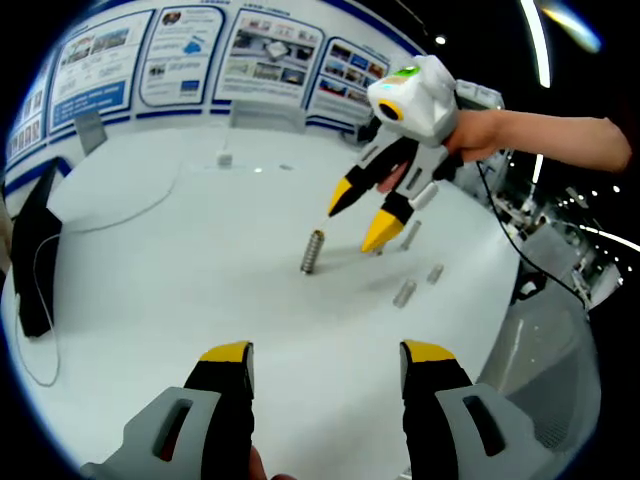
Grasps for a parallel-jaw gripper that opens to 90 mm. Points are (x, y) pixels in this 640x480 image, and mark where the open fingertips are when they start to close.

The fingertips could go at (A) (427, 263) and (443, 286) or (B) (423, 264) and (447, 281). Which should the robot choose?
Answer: B

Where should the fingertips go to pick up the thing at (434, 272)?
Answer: [[422, 266], [447, 281]]

